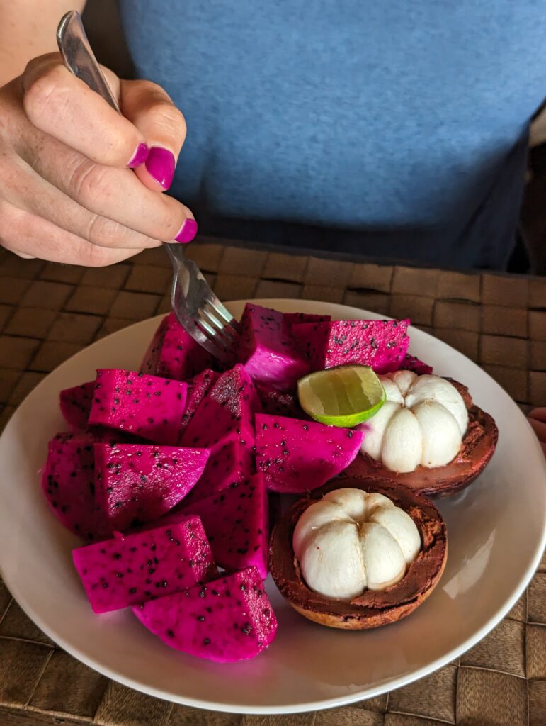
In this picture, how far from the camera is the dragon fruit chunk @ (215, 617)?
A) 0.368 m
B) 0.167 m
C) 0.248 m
A
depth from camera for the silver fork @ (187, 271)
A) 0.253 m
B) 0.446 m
B
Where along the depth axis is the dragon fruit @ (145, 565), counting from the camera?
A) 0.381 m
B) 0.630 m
A
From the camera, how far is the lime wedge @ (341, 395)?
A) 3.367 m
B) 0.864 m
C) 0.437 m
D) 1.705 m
C
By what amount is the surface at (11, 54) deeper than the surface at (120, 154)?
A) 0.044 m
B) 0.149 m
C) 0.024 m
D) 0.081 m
B
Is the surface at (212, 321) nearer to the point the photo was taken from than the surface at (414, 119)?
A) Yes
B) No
A
